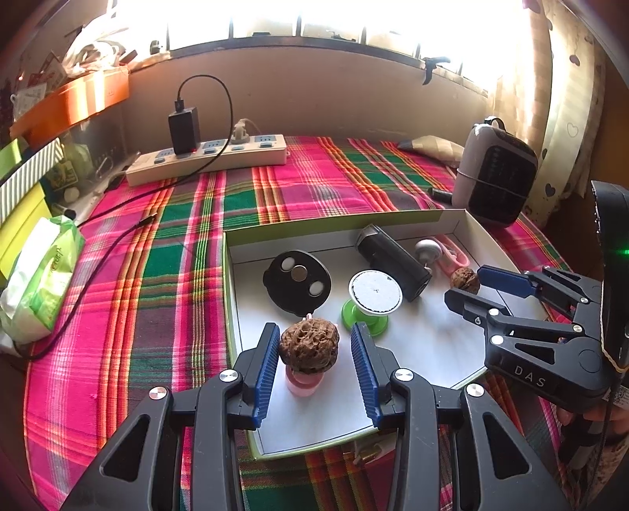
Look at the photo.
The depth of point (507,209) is 24.0 cm.
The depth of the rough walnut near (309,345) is 10.4 cm.
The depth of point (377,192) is 28.6 cm.
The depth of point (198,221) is 22.6 cm.
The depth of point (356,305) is 13.6 cm.
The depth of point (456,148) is 38.5 cm.
